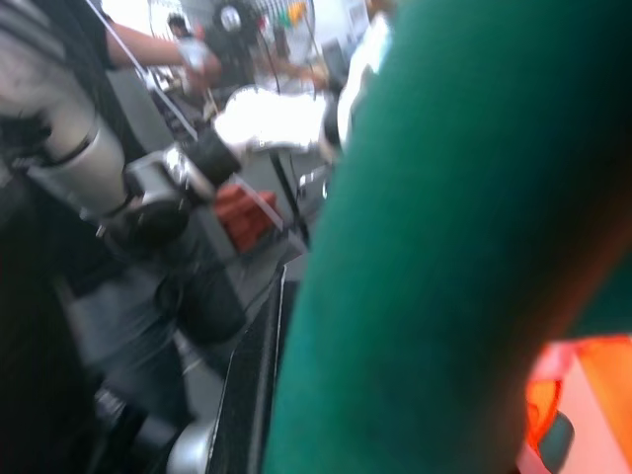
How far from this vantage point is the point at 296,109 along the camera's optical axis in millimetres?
414

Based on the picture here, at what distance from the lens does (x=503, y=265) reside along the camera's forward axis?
74 millimetres

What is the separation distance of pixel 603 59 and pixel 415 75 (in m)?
0.03

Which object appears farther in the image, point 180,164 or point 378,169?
point 180,164

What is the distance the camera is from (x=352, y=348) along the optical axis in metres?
0.07

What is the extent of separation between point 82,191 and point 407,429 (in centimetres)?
36.5

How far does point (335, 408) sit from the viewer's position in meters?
0.07

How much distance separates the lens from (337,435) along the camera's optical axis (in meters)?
0.07

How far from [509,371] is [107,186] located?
0.37 meters

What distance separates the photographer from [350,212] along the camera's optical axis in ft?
0.27

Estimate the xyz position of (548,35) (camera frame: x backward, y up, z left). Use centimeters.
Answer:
(-6.4, 3.3, -3.9)

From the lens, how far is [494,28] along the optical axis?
0.07 meters

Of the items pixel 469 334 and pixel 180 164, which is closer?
pixel 469 334

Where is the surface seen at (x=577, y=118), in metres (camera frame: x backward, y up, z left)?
(-0.068, 0.021, -0.047)

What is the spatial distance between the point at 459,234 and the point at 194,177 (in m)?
0.38

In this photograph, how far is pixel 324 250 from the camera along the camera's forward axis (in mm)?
86

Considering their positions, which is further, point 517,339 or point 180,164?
point 180,164

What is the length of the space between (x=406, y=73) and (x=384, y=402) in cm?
6.3

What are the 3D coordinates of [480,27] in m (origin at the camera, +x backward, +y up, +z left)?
(-0.067, 0.037, -0.030)

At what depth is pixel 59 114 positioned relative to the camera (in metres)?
0.30

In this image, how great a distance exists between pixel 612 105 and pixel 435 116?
0.03 metres
